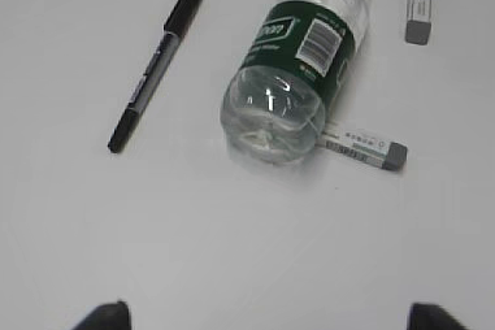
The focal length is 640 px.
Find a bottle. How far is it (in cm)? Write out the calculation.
Position in the image: (282, 91)
Edge pixels: (263, 25), (349, 62)
Apparent span = √((349 - 263)² + (62 - 25)²) = 94 px
Actual span ≈ 5.4 cm
Depth = focal length × actual span / apparent span = 640 × 5.4 / 94 = 36.8 cm
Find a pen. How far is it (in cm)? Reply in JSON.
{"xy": [176, 26], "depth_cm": 42.0}
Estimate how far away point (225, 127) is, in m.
0.364
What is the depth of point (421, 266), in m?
0.353
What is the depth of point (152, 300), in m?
0.339
